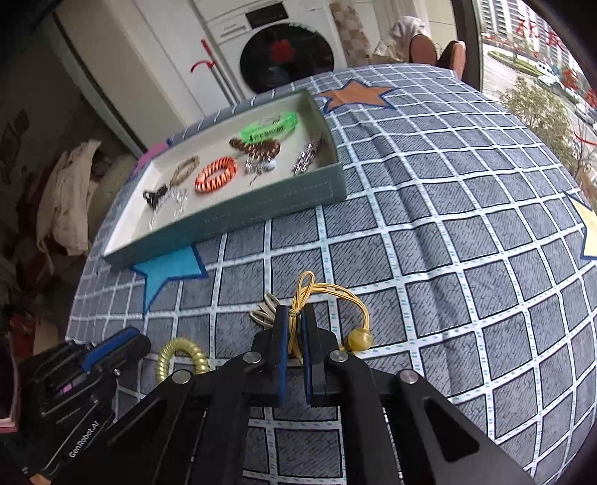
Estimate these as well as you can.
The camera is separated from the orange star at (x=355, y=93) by 28.5 centimeters.
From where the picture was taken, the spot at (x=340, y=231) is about 16.1 centimeters away.
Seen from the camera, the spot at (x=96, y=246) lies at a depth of 32.4 centimeters.
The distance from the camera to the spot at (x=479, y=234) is 12.3 centimeters.
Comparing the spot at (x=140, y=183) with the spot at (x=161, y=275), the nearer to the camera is the spot at (x=161, y=275).
